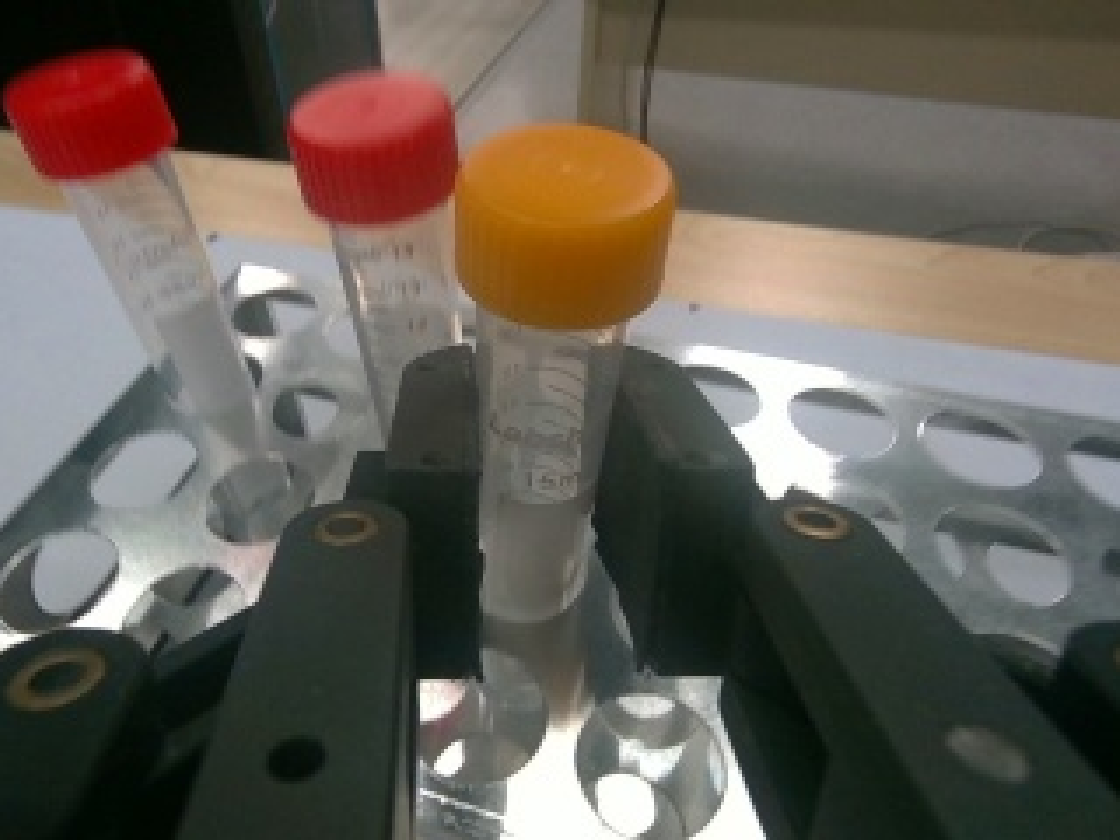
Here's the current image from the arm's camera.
1. From the camera's view, would pushing the orange-capped tube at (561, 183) on its right side make it slide toward the red screw cap at (82, 103)?
Yes.
2. A helper must lay a rope straight from the camera to one object. Which requires the longest rope, the orange-capped tube or the red screw cap at (82, 103)?
The red screw cap.
3. If the orange-capped tube had been mistakenly moved to exactly where the red screw cap at (82, 103) is, which way would it need to go back in the image, right or left?
Right.
